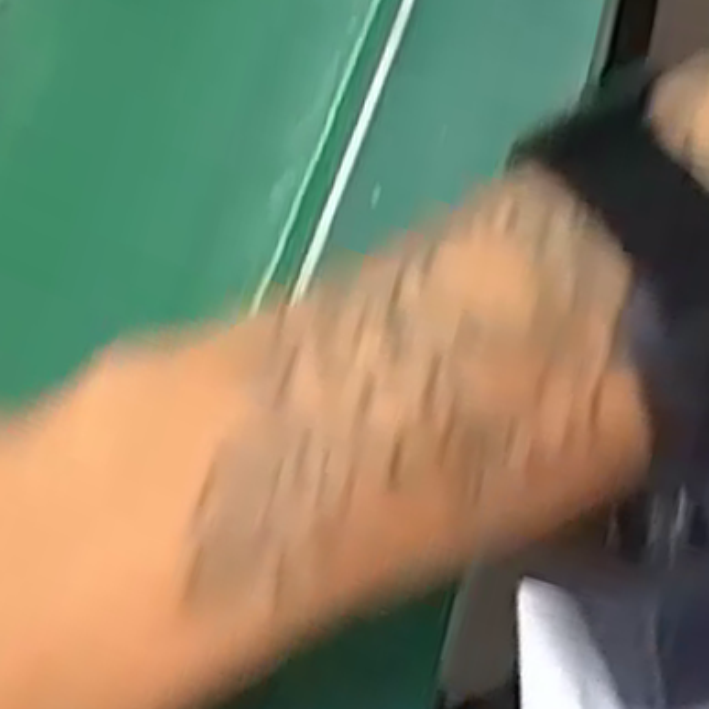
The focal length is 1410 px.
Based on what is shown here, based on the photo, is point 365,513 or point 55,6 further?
point 55,6

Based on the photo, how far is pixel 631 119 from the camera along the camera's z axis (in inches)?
9.18

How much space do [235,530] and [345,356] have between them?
1.27 inches

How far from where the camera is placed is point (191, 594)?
221 mm

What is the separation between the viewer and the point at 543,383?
0.718ft

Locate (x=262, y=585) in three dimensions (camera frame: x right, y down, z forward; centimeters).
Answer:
(-1.4, 3.6, 22.0)

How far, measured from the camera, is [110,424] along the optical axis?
0.226 m

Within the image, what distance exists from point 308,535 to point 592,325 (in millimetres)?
55

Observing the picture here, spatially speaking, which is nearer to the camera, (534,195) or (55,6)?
(534,195)

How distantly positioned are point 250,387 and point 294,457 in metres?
0.014

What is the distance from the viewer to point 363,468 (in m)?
0.218

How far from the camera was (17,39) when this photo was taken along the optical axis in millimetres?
1242

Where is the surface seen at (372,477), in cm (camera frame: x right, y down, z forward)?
(0.3, 1.9, 21.9)

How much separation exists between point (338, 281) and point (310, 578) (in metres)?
0.049

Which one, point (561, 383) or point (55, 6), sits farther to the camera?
point (55, 6)

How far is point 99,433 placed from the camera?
22.6cm

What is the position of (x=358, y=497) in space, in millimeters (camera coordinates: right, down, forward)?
(1, 22, 219)

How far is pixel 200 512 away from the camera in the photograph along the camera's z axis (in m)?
0.221

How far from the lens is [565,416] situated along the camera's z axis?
0.220m

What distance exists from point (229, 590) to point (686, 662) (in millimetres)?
86

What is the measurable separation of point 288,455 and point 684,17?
1.427m
